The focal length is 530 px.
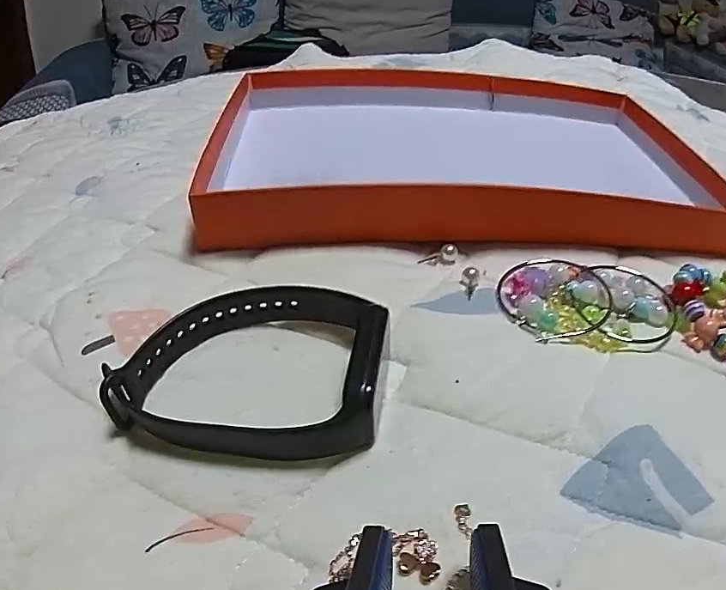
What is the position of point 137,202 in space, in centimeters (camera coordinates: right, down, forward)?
(-13.0, -5.8, 28.4)

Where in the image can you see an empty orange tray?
(474,225)

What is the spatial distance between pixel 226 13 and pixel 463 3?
2.937ft

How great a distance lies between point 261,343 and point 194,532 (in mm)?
76

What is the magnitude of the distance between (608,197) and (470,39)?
197.7cm

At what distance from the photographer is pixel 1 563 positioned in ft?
0.404

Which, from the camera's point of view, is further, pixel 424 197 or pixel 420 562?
pixel 424 197

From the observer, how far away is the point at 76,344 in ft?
0.639

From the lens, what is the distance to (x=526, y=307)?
204 mm

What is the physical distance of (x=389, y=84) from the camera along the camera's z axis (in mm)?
375

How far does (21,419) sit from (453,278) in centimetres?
18.4

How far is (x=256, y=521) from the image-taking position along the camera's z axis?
0.453ft

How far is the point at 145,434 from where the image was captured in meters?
0.162

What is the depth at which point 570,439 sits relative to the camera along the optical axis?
0.157 meters

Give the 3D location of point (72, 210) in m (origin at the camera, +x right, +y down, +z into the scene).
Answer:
(-0.177, -0.059, 0.286)

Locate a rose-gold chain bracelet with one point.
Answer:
[423, 577]

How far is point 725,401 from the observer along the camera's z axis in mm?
167

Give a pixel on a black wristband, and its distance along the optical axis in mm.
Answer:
(260, 384), 177 mm

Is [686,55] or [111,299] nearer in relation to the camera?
[111,299]
